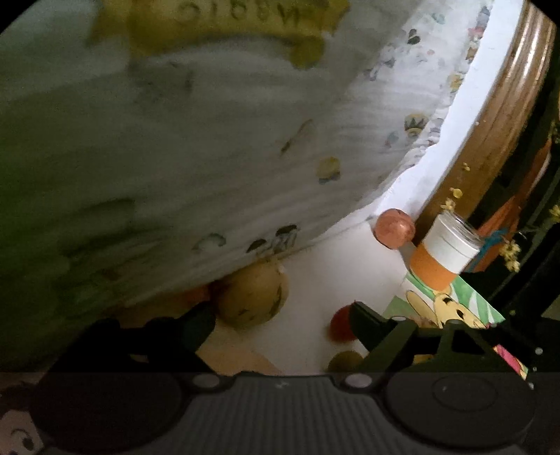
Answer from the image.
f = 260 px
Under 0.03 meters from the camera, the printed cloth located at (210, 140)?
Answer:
no
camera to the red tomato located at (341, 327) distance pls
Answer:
From the viewpoint of this photo, the red tomato located at (341, 327) is 0.193 meters away.
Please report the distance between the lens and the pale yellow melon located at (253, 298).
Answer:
The pale yellow melon located at (253, 298) has a depth from the camera of 0.150 meters.
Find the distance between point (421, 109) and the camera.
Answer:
Seen from the camera, point (421, 109) lies at a depth of 0.157 meters.
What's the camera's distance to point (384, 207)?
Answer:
Point (384, 207) has a depth from the camera of 0.441 meters.
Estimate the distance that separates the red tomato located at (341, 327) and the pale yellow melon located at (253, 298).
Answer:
distance from the red tomato located at (341, 327) to the pale yellow melon located at (253, 298) is roughly 0.084 meters
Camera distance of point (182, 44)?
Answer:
From the viewpoint of this photo, point (182, 44) is 0.038 meters away.
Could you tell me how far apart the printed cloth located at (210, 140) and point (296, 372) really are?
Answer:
A straight line from the printed cloth located at (210, 140) to point (296, 372) would be 0.156 meters long.
